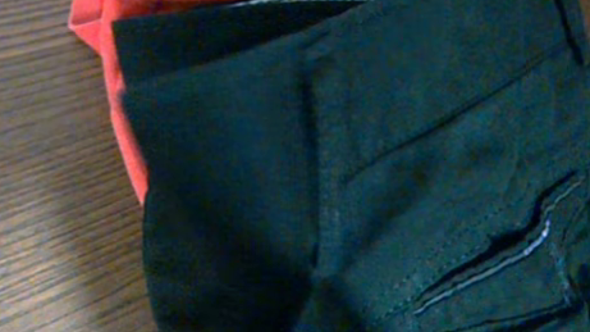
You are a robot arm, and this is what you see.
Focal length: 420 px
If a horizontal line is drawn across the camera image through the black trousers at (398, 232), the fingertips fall below it.
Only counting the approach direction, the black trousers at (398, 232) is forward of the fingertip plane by 0.03 m.
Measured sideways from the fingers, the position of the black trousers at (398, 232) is 0.04 m to the right.
